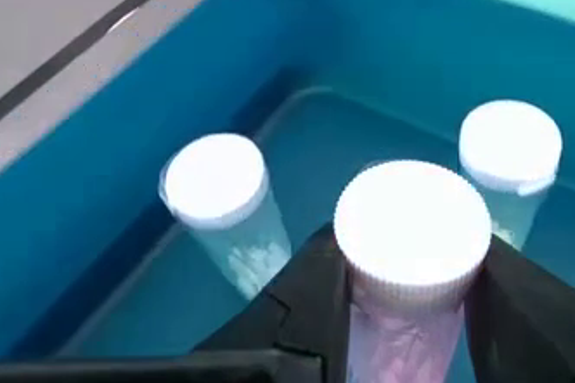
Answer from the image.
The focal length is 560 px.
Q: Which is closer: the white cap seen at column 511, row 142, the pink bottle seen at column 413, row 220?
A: the pink bottle
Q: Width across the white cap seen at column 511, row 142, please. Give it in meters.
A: approx. 0.027 meters
